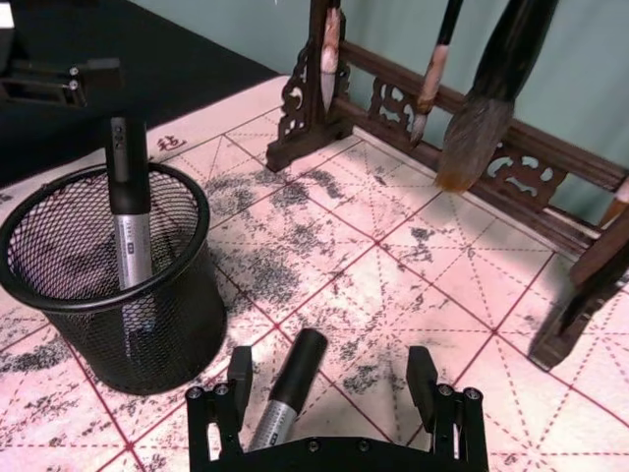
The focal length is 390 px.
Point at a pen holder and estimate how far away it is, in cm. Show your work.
Location: (57, 245)
Endpoints: (92, 167), (127, 391)
Apparent size = √((127 - 92)² + (391 - 167)²) = 227 px
Actual size ≈ 12.0 cm
Distance = focal length · actual size / apparent size = 390 · 12.0 / 227 = 20.6 cm
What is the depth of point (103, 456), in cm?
19.2
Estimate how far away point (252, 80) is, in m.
0.454
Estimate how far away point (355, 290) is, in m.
0.264
